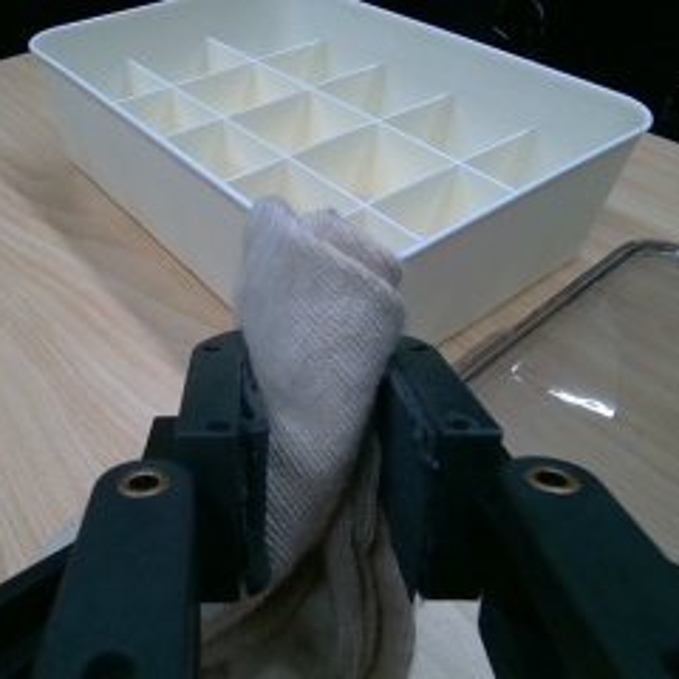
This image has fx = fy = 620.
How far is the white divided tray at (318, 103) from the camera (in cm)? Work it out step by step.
Real size ~ 29.5 cm
Edge pixels: (57, 105), (595, 211)
Size in the image = sqrt((595 - 57)**2 + (211 - 105)**2) = 548 px
Distance = focal length * real size / size in the image = 620 * 29.5 / 548 = 33.4 cm
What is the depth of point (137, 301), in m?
0.311
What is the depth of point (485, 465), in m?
0.073
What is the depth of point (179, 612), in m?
0.051
